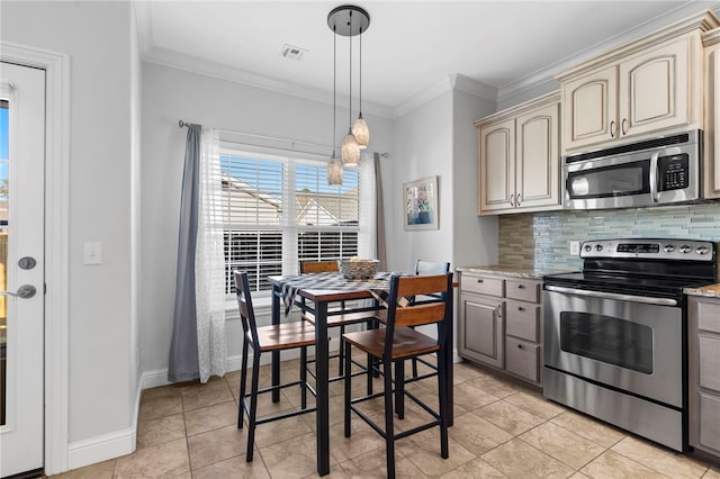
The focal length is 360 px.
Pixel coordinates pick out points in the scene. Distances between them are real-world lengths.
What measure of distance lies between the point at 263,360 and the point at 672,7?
13.6 ft

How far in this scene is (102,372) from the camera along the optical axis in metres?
1.89

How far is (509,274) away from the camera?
2877 millimetres

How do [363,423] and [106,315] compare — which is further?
[363,423]

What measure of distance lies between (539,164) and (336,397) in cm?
251

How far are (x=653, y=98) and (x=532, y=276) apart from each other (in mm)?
1358

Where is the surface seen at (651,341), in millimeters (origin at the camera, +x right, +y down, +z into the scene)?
(1687, 588, 2053)

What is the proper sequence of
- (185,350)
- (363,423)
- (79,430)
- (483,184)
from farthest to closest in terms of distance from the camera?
(483,184) → (185,350) → (363,423) → (79,430)

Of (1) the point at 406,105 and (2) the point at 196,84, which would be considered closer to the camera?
(2) the point at 196,84

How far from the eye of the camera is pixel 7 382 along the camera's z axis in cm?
173

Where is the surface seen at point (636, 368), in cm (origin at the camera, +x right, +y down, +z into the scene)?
(165, 77, 212)

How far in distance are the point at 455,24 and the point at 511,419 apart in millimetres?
2768

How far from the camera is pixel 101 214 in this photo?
1.90 metres

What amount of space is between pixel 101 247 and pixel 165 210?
1.11 m

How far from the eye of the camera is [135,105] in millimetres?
2316

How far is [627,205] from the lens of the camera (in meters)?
2.40

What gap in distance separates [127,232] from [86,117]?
625mm

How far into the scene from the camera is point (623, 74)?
7.77ft

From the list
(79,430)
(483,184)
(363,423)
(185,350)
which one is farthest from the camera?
(483,184)

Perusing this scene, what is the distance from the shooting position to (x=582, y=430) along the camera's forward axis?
7.25 ft

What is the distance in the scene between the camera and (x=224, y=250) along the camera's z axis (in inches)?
127

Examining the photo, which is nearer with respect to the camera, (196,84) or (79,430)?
(79,430)

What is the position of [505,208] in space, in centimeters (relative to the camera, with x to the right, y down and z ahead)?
(135, -29, 330)
